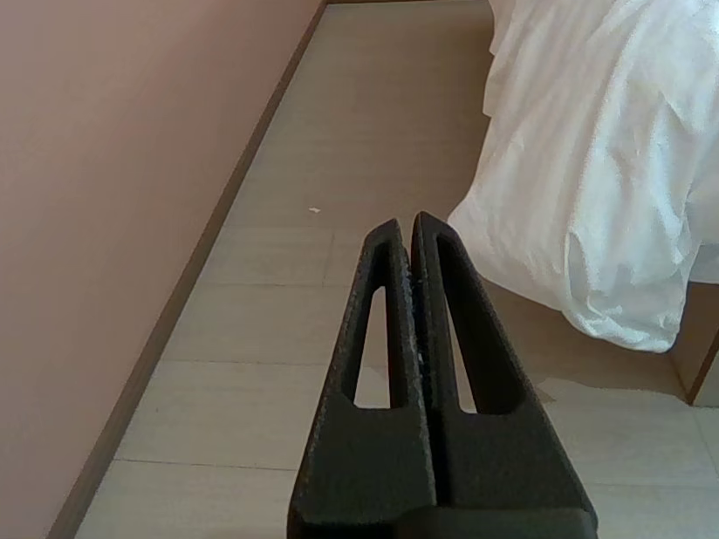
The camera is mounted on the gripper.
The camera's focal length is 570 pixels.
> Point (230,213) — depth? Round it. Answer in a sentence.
It's 1.3 metres away.
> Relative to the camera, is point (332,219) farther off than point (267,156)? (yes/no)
No.
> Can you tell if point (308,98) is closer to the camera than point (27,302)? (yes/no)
No.
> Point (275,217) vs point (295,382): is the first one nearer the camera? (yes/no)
No.
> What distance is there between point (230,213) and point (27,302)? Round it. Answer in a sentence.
I get 0.7 metres.
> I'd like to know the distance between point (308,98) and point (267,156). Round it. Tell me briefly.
Approximately 0.4 metres.
